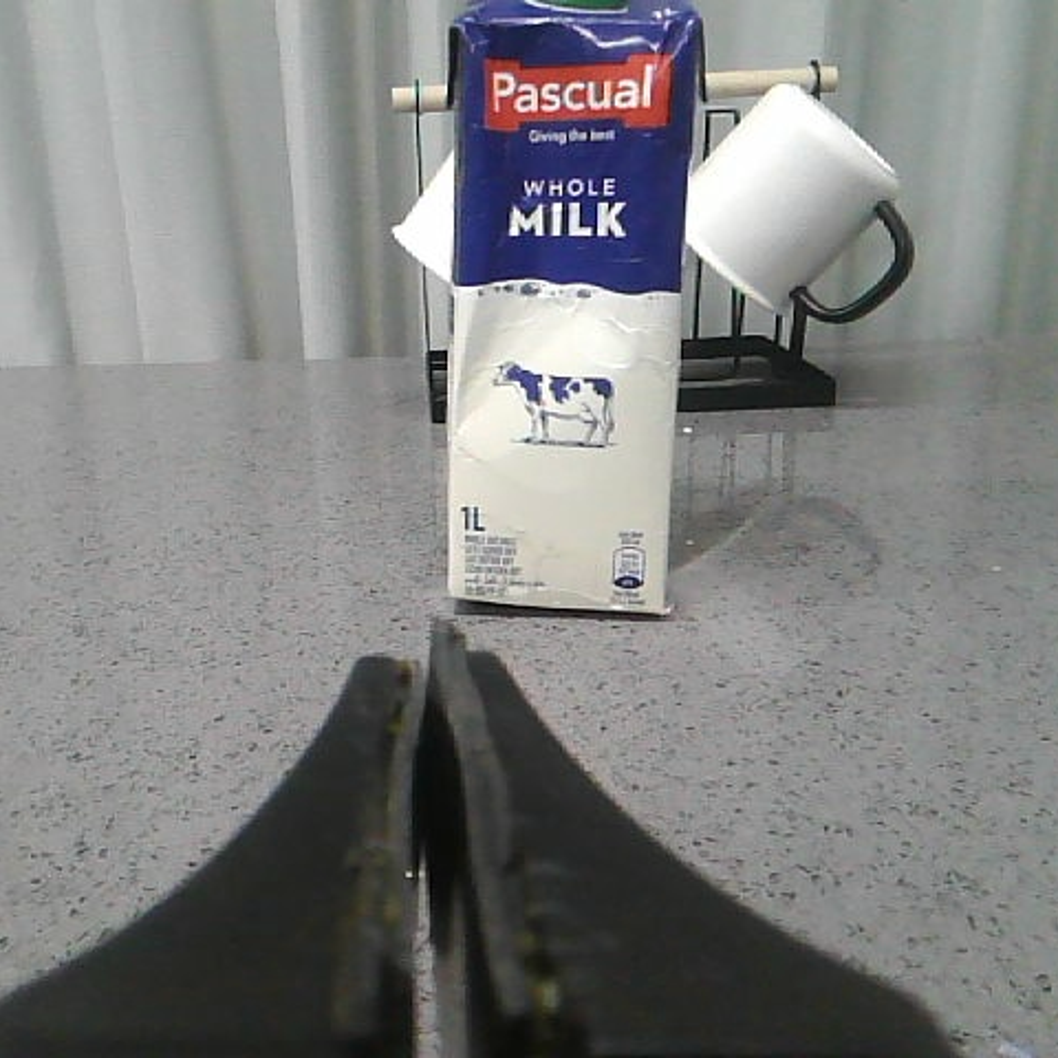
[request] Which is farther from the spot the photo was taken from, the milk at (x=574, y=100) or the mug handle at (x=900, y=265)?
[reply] The mug handle is further.
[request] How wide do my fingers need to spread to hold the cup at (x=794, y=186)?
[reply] roughly 117mm
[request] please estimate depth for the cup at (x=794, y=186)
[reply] Somewhere near 537mm.
